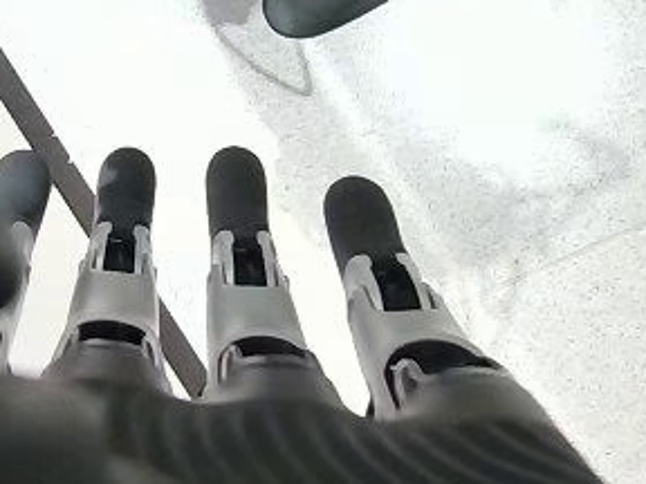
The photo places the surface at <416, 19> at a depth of 52.4 cm.
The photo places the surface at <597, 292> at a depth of 57.8 cm.
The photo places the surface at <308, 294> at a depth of 59.3 cm.
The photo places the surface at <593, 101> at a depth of 54.1 cm.
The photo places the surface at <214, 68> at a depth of 53.3 cm.
